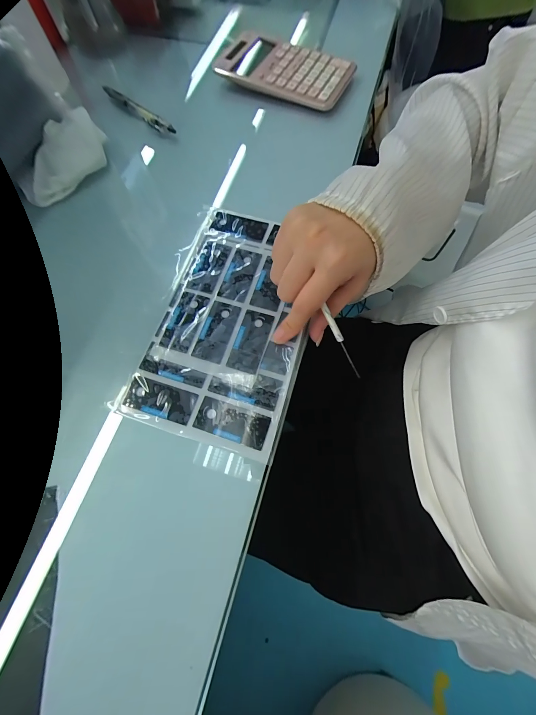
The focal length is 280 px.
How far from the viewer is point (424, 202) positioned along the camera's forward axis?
0.22 m

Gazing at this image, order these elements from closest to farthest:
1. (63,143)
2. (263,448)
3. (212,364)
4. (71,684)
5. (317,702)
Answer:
(263,448), (212,364), (63,143), (71,684), (317,702)

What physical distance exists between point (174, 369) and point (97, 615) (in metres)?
0.63

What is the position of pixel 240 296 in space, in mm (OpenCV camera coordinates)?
(-27, -58, 270)

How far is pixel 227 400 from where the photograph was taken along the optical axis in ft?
0.77

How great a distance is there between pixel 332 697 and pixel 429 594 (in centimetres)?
68.4

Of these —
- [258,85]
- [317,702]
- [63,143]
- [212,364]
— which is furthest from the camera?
[317,702]

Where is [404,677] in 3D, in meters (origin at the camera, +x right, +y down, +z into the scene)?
(0.344, 0.809, 0.710)

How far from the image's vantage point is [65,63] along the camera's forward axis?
1.506 ft

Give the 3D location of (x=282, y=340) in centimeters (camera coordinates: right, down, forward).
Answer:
(1.3, -1.5, 24.7)

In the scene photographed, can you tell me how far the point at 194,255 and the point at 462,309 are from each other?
0.25 m

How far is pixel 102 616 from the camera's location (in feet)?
1.80

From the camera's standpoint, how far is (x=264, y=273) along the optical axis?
278mm

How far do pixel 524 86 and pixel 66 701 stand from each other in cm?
91.4

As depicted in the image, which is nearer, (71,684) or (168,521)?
(71,684)

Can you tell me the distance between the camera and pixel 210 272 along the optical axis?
0.28 metres

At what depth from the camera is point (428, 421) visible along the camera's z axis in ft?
0.90

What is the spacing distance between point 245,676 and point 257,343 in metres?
0.93

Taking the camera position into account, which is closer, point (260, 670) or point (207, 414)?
point (207, 414)

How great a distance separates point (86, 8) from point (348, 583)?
876mm

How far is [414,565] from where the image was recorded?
0.34 meters

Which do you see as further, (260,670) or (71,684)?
(260,670)

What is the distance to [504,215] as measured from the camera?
0.27 meters
